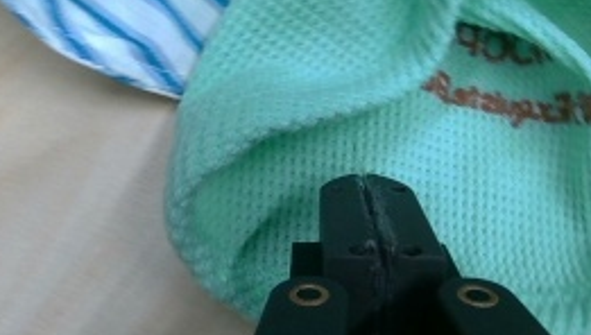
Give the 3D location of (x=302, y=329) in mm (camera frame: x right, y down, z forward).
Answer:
(1, 21, 62)

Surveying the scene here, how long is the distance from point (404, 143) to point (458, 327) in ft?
0.15

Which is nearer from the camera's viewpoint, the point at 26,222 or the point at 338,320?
the point at 338,320

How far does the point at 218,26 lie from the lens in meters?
0.10

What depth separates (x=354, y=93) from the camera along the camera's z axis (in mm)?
97

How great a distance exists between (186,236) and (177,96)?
0.04 meters

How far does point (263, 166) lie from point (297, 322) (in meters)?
0.04

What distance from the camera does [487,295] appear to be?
0.226 feet

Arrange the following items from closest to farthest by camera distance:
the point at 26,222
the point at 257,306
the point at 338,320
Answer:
the point at 338,320 → the point at 257,306 → the point at 26,222

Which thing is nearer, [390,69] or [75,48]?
[390,69]

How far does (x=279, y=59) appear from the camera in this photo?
10.3 centimetres

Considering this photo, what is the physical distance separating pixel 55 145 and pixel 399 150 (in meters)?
0.08

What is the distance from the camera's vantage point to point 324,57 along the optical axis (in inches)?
4.06

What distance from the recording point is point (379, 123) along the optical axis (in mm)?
101

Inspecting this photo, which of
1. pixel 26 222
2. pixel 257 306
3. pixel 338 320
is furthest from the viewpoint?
pixel 26 222

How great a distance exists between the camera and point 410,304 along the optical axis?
0.243 ft

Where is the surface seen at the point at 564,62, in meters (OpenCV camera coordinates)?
(0.057, -0.022, 0.102)

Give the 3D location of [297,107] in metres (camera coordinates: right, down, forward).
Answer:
(0.001, -0.011, 0.094)

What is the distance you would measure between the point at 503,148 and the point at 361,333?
0.179ft

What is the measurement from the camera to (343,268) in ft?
0.24

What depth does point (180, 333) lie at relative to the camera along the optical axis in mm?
106

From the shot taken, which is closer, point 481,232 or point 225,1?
point 481,232

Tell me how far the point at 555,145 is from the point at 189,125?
77mm
